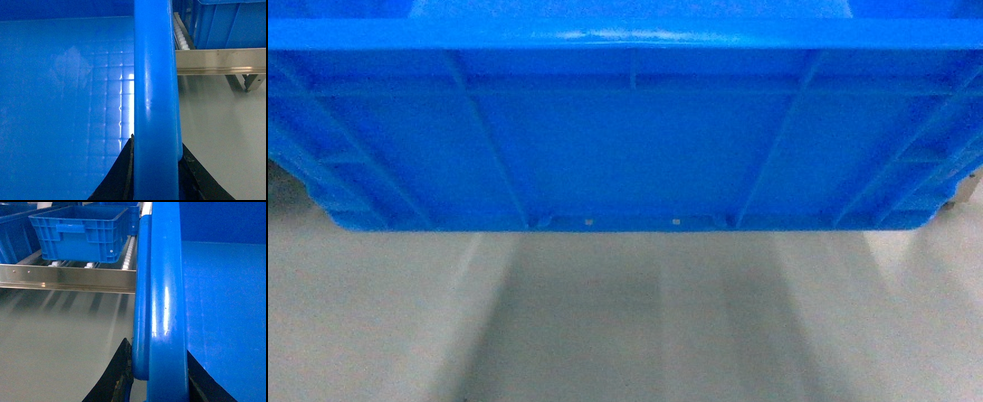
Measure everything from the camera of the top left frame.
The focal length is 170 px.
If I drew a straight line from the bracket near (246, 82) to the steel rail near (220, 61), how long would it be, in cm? About 42.9 centimetres
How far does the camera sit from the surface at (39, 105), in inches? About 9.4 inches
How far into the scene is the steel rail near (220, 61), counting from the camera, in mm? About 620 millimetres
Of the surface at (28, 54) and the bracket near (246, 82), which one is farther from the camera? The bracket near (246, 82)
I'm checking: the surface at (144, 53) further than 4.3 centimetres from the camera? Yes
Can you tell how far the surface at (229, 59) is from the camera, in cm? About 61.4 centimetres
